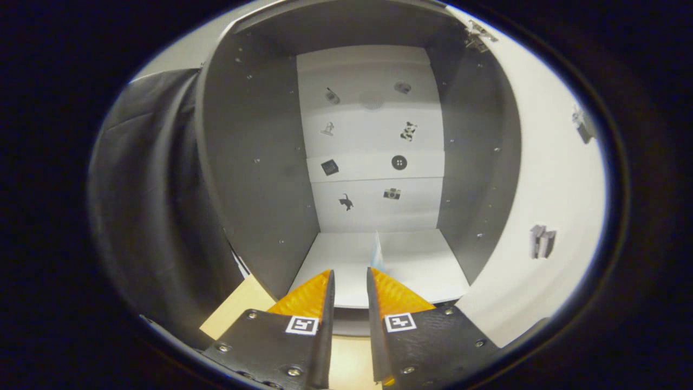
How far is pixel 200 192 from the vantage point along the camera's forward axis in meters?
0.626

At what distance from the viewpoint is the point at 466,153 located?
0.907 ft

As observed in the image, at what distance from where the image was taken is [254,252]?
0.214 metres

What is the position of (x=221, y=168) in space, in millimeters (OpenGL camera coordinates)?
(-147, 44, -160)

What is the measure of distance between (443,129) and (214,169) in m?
0.470

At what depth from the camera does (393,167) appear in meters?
0.426

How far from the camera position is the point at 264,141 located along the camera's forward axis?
247mm

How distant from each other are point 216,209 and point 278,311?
0.153 meters

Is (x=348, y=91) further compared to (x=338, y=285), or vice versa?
(x=348, y=91)

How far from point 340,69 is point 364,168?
320mm

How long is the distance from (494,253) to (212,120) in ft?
1.365

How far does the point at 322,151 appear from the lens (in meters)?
0.430

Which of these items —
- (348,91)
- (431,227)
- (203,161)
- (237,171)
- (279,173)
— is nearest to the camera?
(203,161)

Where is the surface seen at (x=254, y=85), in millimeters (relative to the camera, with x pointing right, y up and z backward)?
(-151, 211, -188)

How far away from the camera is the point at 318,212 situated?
501 mm

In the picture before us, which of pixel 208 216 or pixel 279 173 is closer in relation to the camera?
pixel 279 173

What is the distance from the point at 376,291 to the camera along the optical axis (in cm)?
10.6

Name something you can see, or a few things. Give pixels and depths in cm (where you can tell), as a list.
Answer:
- white back panel (373,135): 40.1 cm
- pale wooden desk (238,311)
- bluish tint (377,254)
- cabinet floor (422,271): 31.4 cm
